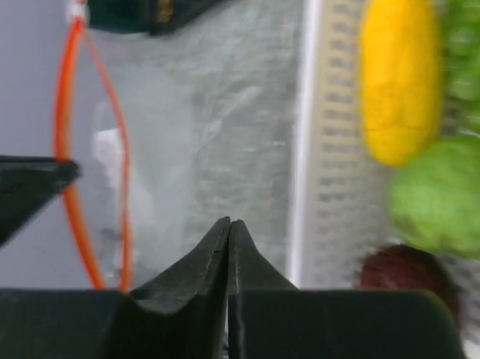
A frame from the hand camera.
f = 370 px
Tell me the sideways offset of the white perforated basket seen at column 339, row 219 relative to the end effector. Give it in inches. right by 2.9 in
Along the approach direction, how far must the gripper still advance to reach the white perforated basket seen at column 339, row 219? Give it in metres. 0.068 m
